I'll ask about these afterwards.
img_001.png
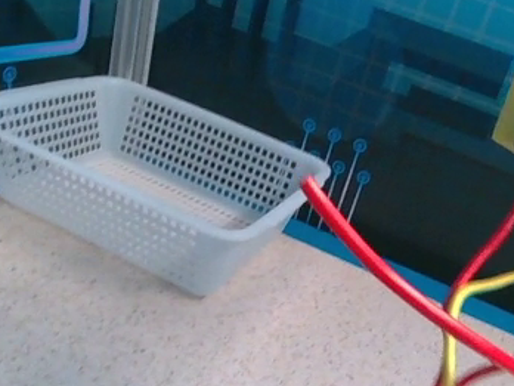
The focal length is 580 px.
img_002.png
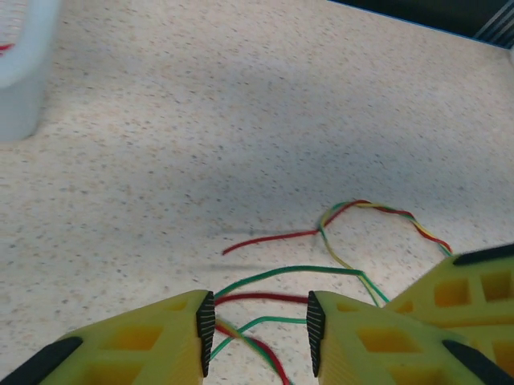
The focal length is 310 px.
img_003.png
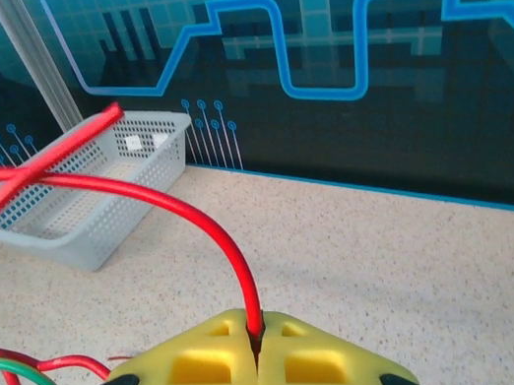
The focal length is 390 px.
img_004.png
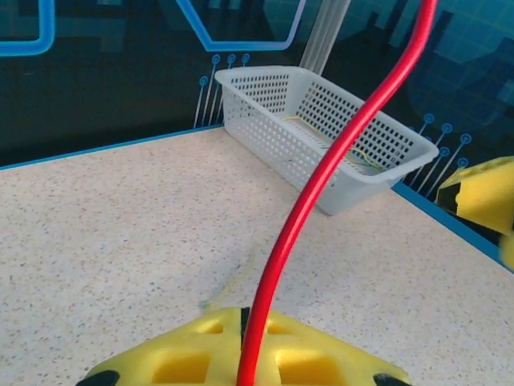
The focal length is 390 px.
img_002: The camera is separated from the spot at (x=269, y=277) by 24.7 cm.
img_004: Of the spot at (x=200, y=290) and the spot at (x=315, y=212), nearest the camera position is the spot at (x=200, y=290).
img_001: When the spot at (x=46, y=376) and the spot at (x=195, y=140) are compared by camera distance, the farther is the spot at (x=195, y=140).
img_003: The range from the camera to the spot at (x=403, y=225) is 53.6 cm.
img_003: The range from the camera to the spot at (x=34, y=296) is 56.8 cm.
